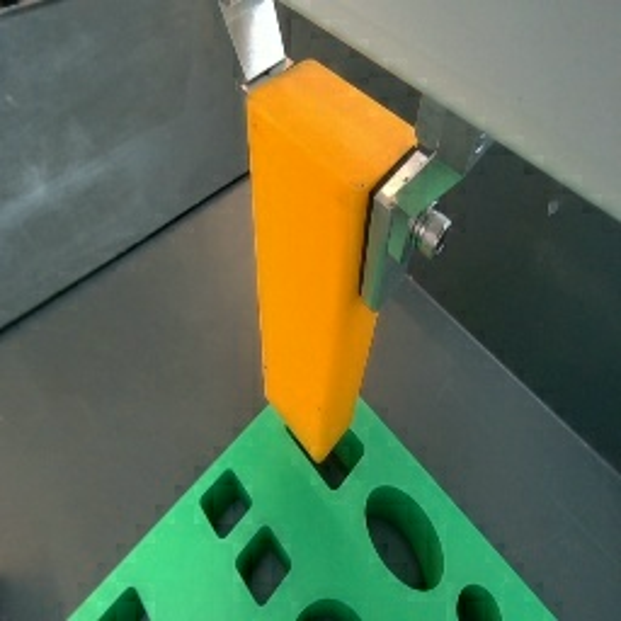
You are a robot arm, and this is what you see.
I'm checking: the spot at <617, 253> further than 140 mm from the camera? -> Yes.
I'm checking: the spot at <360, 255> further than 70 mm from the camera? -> Yes.
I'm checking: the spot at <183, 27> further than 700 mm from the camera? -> No.
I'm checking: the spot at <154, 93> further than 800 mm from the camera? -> No.
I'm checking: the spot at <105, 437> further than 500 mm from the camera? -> No.
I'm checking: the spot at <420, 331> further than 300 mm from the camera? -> Yes.
